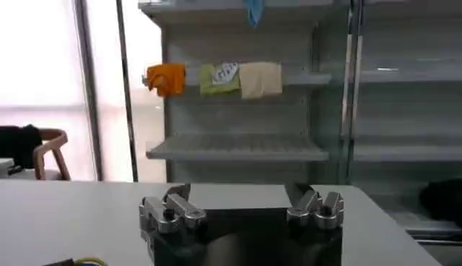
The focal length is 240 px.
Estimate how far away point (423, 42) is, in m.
1.342
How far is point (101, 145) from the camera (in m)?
1.902
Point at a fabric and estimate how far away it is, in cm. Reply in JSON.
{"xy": [260, 74], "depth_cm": 109.7}
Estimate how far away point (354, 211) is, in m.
0.498
